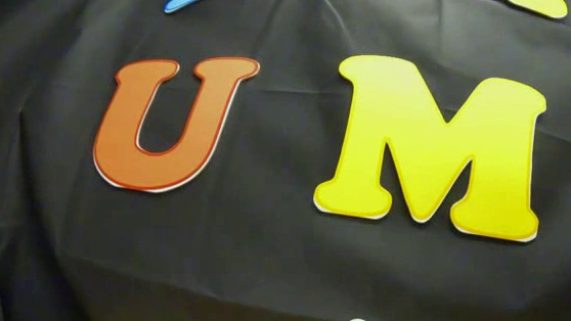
For the log: distance between the surface at 507,192 and the surface at 486,55 (centimetres)? 29.1
how far the surface at 247,65 from the surface at 406,258
Measure in centimetres. 44.4
Guess how far the surface at 507,192 is from the lens. Measure in centimetres. 38.5
Between the surface at 222,65 and the surface at 231,274, how far is it (centimetres)? 40.2
What depth does the camera see the surface at 406,258 at (centimetres)? 38.2
How far from the camera would you say the surface at 231,274 is (centimetres)? 41.0
Tell me the distance from the viewpoint to the surface at 435,4. Measure in centimetres. 54.2
